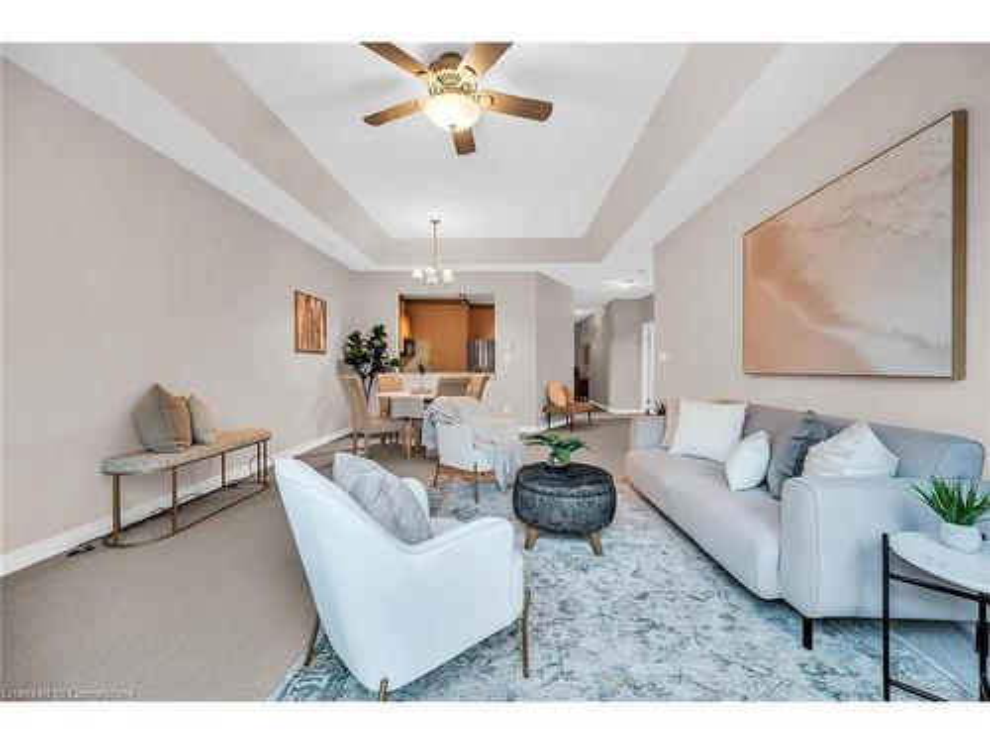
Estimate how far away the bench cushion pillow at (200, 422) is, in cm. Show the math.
Edge pixels: (195, 395), (203, 445)
Real size ≈ 37.9 cm
Size in pixels = sqrt((203 - 195)^2 + (445 - 395)^2) = 51 px
Focal length ≈ 400 px
Distance = focal length * real size / size in pixels = 400 * 37.9 / 51 = 297.3 cm
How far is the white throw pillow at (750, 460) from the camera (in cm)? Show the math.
Edge pixels: (748, 435), (748, 489)
Real size ≈ 30.8 cm
Size in pixels = 489 - 435 = 54 px
Distance = focal length * real size / size in pixels = 400 * 30.8 / 54 = 228.1 cm
